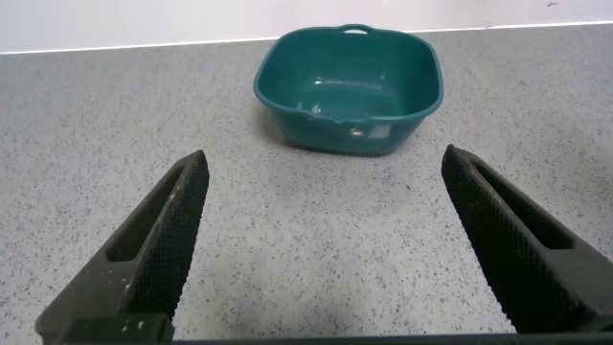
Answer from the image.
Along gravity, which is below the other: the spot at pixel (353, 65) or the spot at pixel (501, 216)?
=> It's the spot at pixel (353, 65).
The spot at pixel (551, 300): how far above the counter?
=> Its height is 194 millimetres.
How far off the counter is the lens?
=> It's 264 millimetres up.
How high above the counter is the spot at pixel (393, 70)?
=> Its height is 34 millimetres.
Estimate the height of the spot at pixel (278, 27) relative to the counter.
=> It's 22 millimetres up.
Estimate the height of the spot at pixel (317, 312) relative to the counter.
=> It's 0 millimetres up.
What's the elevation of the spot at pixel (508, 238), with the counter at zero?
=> It's 191 millimetres up.
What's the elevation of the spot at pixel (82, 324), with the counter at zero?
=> Its height is 203 millimetres.
